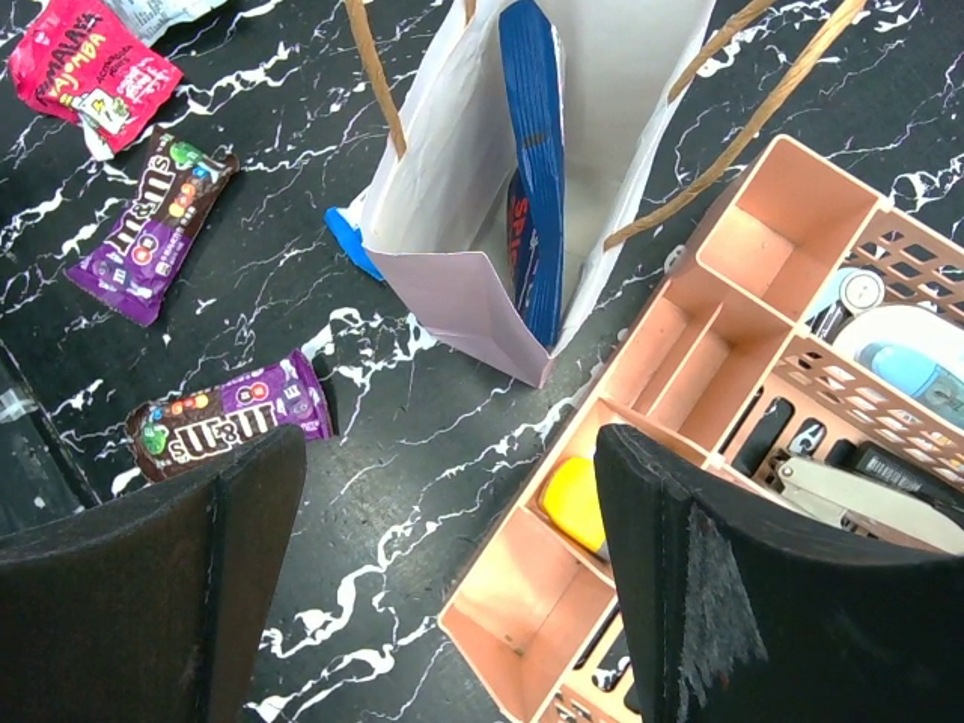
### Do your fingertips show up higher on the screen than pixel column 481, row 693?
yes

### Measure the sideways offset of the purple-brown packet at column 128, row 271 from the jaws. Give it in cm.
left 21.9

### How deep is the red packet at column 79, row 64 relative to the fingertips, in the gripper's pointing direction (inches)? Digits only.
13.3

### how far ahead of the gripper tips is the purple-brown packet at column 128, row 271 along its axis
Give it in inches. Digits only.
8.4

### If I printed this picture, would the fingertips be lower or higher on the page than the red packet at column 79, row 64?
lower

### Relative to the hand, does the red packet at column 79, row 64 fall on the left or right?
left

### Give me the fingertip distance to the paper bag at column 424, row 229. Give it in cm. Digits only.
14.3

